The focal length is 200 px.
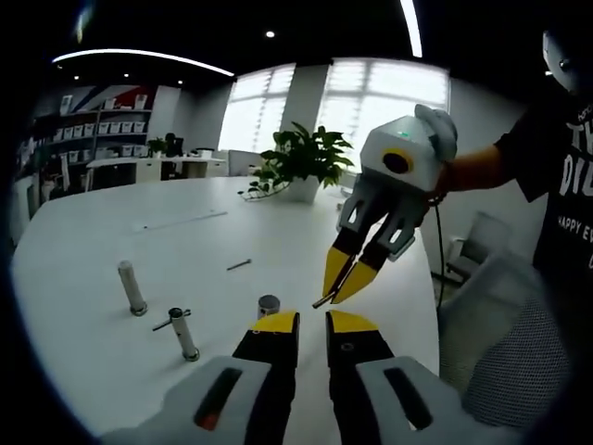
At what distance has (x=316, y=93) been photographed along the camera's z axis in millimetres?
2477

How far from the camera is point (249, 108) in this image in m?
3.357

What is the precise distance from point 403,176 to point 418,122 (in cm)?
5.0

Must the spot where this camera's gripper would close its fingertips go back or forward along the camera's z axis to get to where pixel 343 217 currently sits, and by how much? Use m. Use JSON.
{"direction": "forward", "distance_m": 0.068}

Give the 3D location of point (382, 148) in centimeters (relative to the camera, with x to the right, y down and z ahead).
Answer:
(5.8, -6.0, 13.8)

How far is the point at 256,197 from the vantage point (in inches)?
30.98

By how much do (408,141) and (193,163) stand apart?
13.039 feet

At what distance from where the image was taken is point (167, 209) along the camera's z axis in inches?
18.46

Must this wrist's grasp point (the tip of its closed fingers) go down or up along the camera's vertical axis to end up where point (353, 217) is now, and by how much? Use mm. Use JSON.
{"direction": "up", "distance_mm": 67}

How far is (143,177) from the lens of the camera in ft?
6.374

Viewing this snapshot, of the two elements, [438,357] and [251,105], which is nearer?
[438,357]

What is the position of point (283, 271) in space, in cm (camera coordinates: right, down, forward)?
(-4.3, 7.7, 32.6)

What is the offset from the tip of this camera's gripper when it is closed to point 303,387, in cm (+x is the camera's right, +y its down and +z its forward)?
(-0.8, 9.0, 2.0)

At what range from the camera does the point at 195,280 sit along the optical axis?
9.62 inches

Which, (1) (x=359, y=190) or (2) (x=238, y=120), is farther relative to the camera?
(2) (x=238, y=120)

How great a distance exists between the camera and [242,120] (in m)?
3.505

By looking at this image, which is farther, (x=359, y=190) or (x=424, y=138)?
(x=359, y=190)

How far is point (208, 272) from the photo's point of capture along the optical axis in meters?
0.271

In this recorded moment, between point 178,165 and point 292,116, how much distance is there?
2668 mm

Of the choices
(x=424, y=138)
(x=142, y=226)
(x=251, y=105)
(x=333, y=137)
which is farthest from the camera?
(x=251, y=105)

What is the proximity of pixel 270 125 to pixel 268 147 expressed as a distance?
42.5 cm

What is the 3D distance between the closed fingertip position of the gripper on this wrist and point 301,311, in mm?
137

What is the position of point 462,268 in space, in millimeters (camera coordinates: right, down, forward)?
(1327, 368, 1276)

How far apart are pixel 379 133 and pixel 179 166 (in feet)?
14.798

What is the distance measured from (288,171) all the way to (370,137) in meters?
0.692

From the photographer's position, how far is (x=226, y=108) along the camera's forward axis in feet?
12.206

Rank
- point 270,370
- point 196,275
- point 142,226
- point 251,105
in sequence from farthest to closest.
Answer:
1. point 251,105
2. point 142,226
3. point 196,275
4. point 270,370
